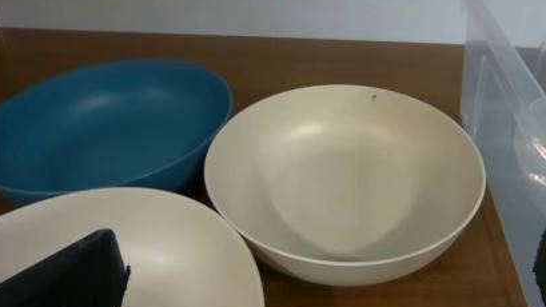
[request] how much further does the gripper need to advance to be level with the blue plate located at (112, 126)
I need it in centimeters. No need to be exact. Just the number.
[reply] 30
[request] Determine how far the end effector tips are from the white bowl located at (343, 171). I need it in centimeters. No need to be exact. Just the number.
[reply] 28
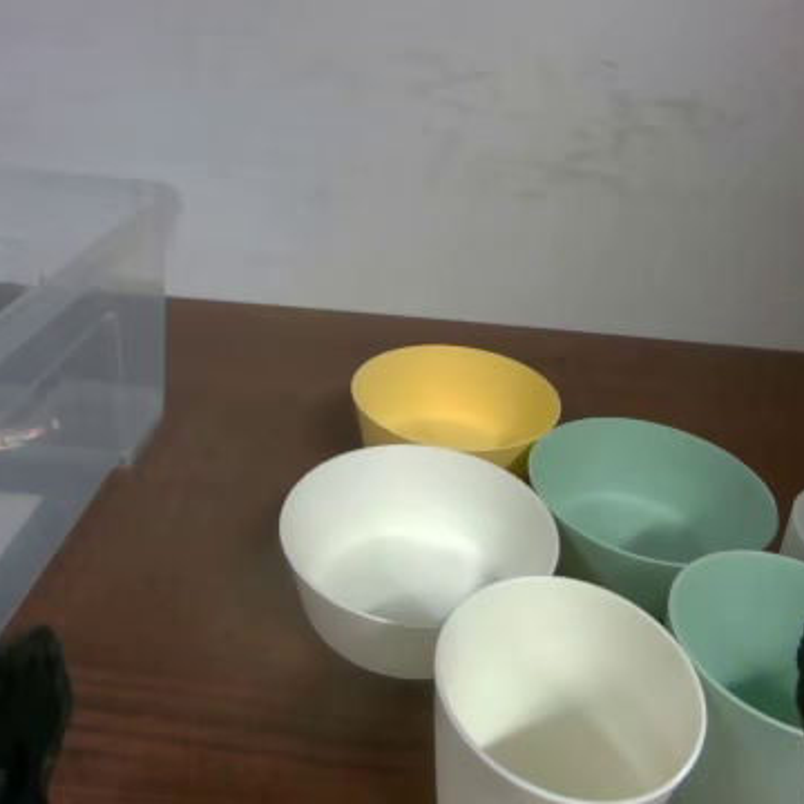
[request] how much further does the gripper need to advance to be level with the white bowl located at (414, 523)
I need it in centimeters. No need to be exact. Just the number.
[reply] 23
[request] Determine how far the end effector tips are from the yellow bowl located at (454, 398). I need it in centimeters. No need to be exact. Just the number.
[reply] 38
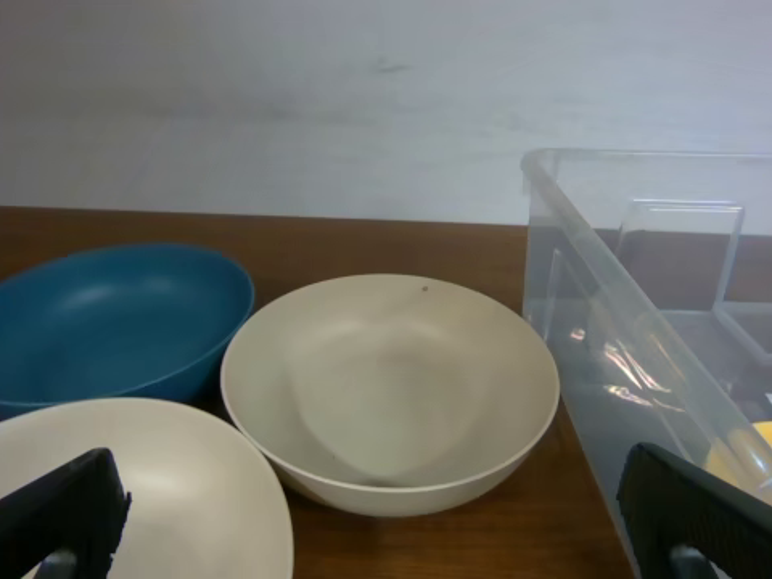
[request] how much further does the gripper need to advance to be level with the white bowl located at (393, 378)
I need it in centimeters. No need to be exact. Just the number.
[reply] 24
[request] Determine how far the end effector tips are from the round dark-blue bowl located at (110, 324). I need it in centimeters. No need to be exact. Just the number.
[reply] 40
